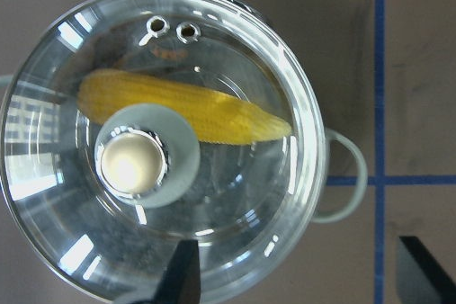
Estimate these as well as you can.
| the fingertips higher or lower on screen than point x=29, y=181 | Lower. |
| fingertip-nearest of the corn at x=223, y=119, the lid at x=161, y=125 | The lid. |
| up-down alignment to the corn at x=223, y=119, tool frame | Up: 27 mm. |
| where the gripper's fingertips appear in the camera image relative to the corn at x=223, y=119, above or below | Below. |
